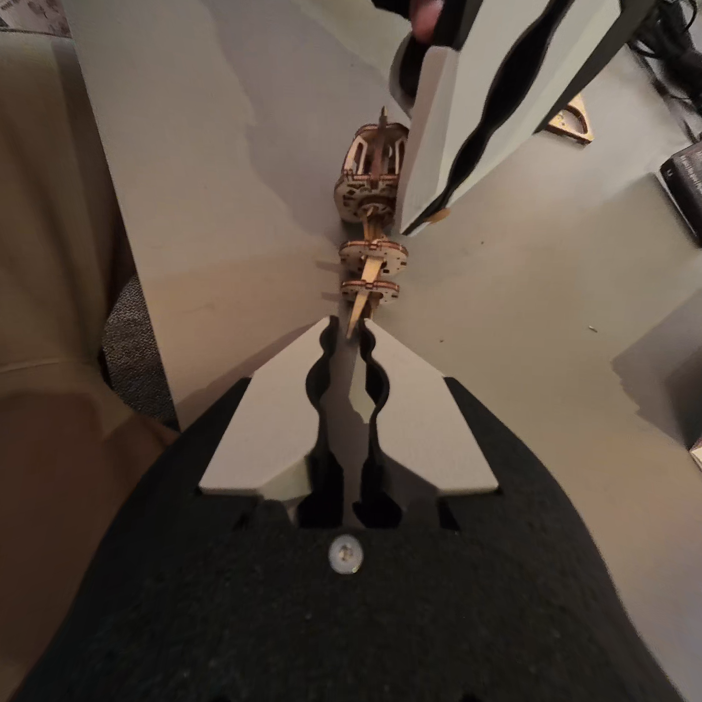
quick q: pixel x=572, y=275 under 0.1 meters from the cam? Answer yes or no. no
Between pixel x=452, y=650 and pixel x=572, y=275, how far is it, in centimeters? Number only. 25.9
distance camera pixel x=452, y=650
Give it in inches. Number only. 1.6
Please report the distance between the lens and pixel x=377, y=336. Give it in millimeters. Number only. 117
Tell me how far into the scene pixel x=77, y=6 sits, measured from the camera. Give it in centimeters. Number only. 16.1
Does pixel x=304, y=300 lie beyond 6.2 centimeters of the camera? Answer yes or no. yes
